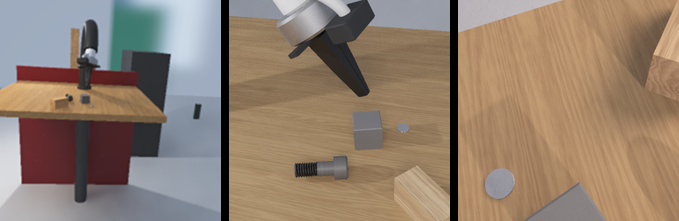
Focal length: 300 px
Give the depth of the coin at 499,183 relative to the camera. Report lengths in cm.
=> It's 18.6 centimetres away.
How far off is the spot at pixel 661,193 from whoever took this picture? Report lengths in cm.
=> Estimated at 17.6 centimetres.
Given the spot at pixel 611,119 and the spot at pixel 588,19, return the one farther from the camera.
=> the spot at pixel 588,19
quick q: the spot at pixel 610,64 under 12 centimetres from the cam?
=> Nope.
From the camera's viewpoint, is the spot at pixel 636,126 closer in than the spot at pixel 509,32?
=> Yep.
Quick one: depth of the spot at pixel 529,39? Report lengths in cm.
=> Its depth is about 23.2 centimetres.
